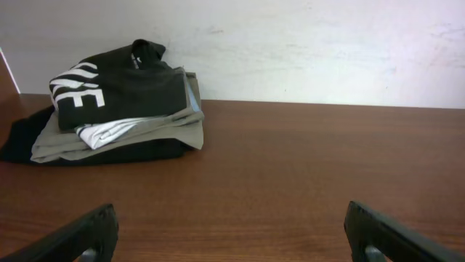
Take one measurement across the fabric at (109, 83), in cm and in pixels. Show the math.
Actual span ≈ 23.1 cm
Edge pixels: (51, 92), (183, 73)
Span in the image = √((183 - 51)² + (92 - 73)²) = 133 px
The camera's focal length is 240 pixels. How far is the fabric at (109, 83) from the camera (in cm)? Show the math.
Distance = focal length · actual span / span in the image = 240 · 23.1 / 133 = 41.7 cm
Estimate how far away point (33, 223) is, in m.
0.283
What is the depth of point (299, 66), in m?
0.586
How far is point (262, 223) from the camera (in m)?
0.299
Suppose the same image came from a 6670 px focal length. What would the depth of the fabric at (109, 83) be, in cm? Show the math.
Distance = focal length · actual span / span in the image = 6670 · 23.1 / 133 = 1158.5 cm
